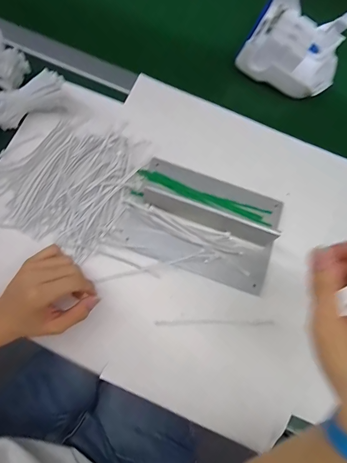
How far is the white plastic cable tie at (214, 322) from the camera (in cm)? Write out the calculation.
Opposite edges: (154, 322), (274, 322)
Physical size ≈ 16.8 cm
Size in pixels = 274 − 154 = 120 px
Focal length ≈ 310 px
Distance from the camera = focal length × physical size ÷ size in pixels = 310 × 16.8 ÷ 120 = 43.4 cm
